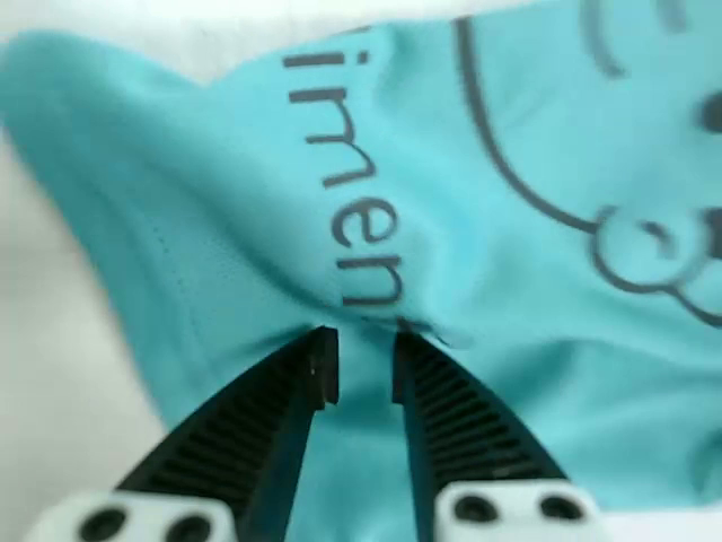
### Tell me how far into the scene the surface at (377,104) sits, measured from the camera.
11.3 cm

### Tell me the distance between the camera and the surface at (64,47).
10.6 cm

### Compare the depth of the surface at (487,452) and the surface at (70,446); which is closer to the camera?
the surface at (487,452)

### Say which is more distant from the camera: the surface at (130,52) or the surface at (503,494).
the surface at (130,52)

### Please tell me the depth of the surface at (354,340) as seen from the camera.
13.6 cm

